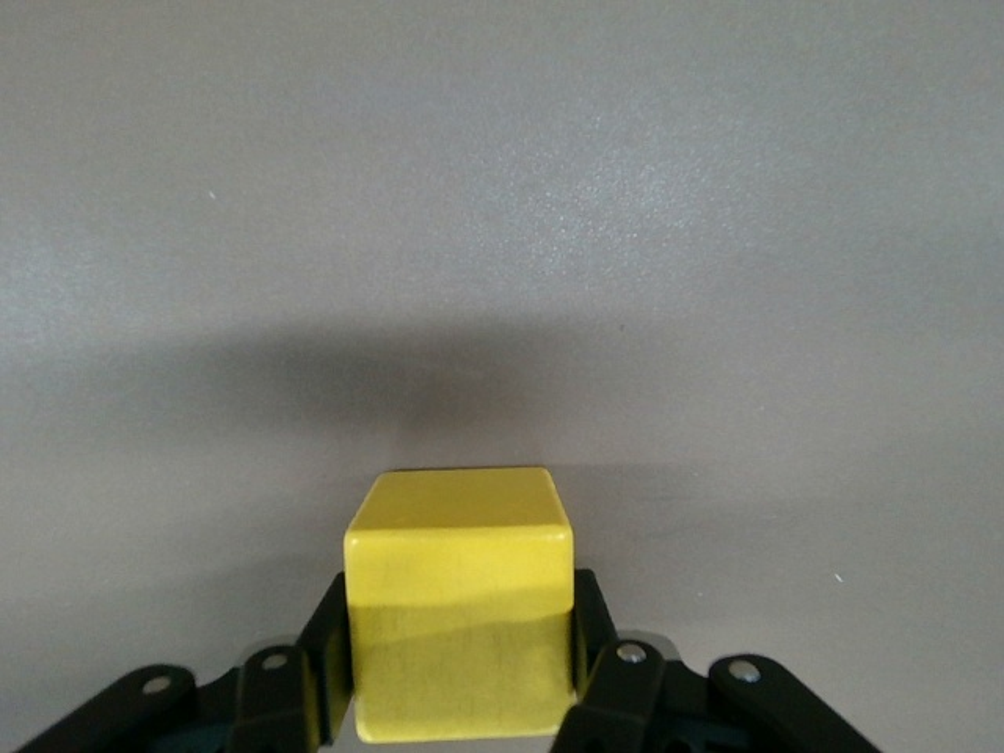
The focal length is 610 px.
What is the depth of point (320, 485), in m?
0.170
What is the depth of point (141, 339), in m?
0.164
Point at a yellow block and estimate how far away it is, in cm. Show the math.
Location: (458, 556)
Edge pixels: (350, 608), (571, 598)
Apparent span = √((571 − 350)² + (608 − 598)²) = 221 px
Physical span ≈ 4.7 cm
Distance = focal length × physical span ÷ apparent span = 610 × 4.7 ÷ 221 = 13.0 cm
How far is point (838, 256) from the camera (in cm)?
16.3
